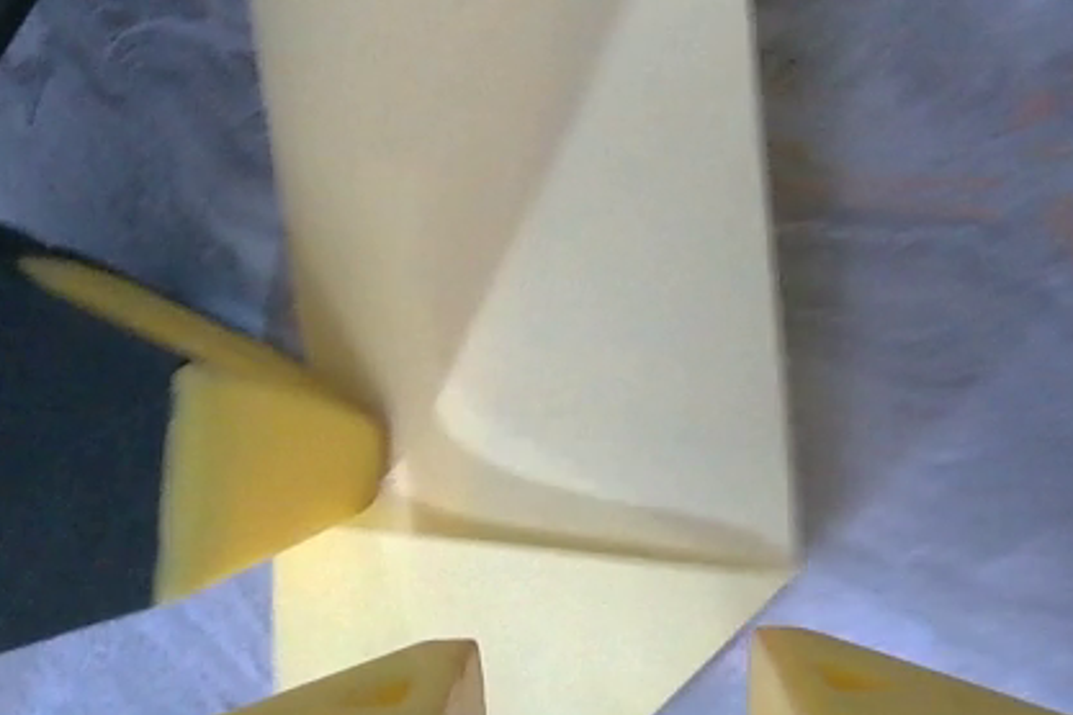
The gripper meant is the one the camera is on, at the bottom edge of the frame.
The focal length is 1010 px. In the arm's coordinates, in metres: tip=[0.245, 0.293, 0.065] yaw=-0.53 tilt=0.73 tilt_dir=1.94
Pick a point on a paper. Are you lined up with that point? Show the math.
Paper: pixel (508, 63)
Going straight down, the gripper lands at: (822, 564)
Gap right in the image ≈ -0.045 m
Gap up in the image ≈ 0.070 m
Image right, in the arm's axes = (cos(yaw), sin(yaw)) = (cos(-0.53), sin(-0.53)) = (0.863, -0.506)
Image up, in the arm's axes = (-sin(yaw), cos(yaw)) = (0.506, 0.863)
Move = gap right × image right + gap up × image up = -0.045 × (0.863, -0.506) + 0.070 × (0.506, 0.863) = (-0.003, 0.083) m
Goal = tip + move = (0.245, 0.293) + (-0.003, 0.083) = (0.242, 0.376) m
Distance to move = √((-0.003)² + 0.083²) = 0.083 m
Lined up (within 0.02 m)? 0.083 ≥ 0.02, so no
